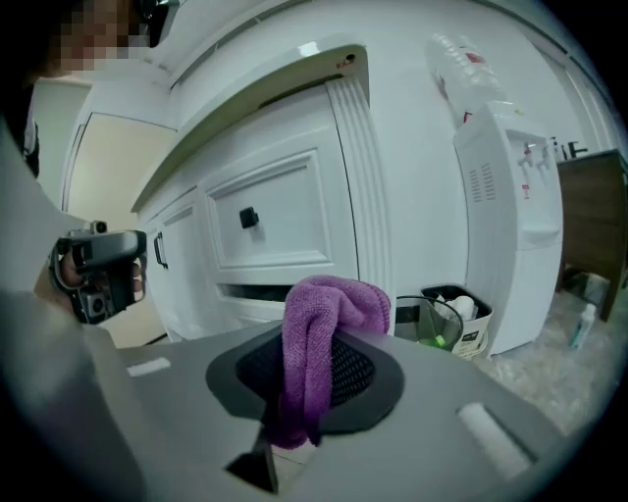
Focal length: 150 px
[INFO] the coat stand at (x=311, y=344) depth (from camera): not in view
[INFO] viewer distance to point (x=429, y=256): 53.7 cm
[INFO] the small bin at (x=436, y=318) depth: 36.7 cm
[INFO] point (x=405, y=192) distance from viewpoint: 53.0 cm
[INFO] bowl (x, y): no bowl in view
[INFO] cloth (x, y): (x=319, y=337)
